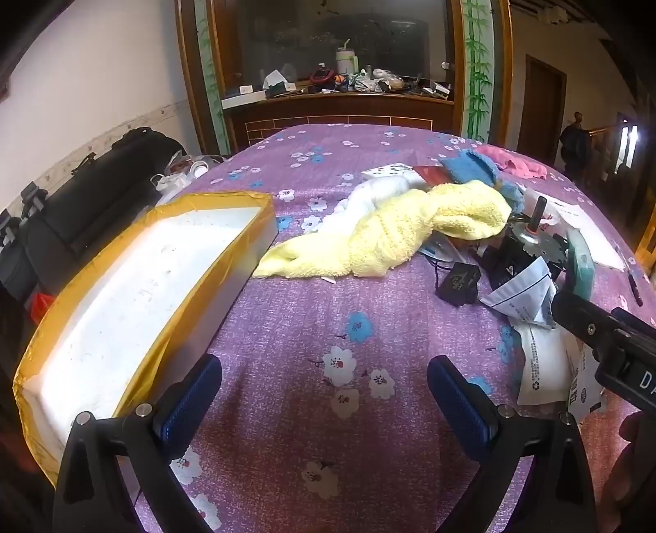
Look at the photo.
farther from viewpoint the white foam box at [135, 287] vs the spot at pixel [315, 453]: white foam box at [135, 287]
range to the cluttered cabinet at [340, 86] (cm): 93.9
the yellow towel at [386, 230] vs the white cloth at [377, 193] nearer: yellow towel
measured depth of the blue towel at [476, 168] (cm): 16.7
real distance the small black box at [459, 283] to the white foam box at [135, 287] (cm): 29.7
